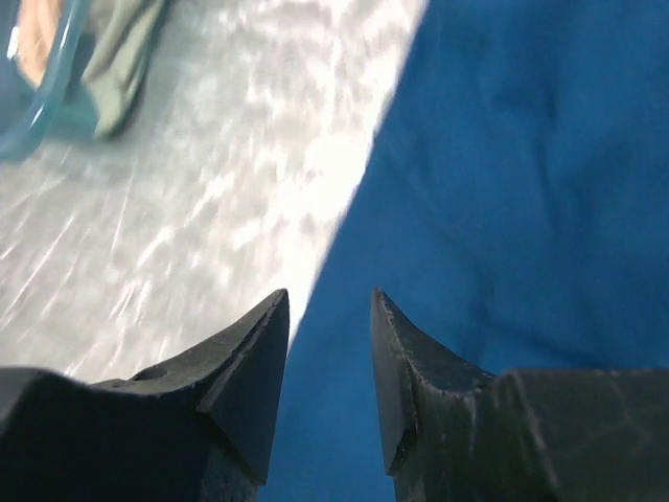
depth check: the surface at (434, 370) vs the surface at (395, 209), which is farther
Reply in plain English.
The surface at (395, 209), I'd say.
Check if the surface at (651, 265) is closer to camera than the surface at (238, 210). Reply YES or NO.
YES
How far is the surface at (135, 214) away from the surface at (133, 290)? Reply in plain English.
That's roughly 6.5 centimeters.
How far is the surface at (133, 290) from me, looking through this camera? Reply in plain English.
Estimated at 35.4 centimeters.
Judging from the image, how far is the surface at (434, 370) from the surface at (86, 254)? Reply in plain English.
Around 39.4 centimeters, point to point.
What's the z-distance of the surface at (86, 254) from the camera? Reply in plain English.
About 37.8 centimeters.
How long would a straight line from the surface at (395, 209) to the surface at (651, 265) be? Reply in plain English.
Around 13.6 centimeters, point to point.
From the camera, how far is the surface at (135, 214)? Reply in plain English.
About 35.3 centimeters from the camera.
